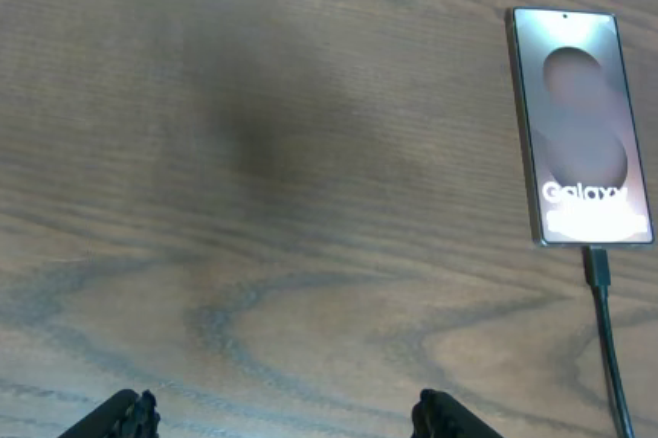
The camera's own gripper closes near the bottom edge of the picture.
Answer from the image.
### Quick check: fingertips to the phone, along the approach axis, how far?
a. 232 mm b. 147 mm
a.

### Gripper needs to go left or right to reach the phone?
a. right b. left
a.

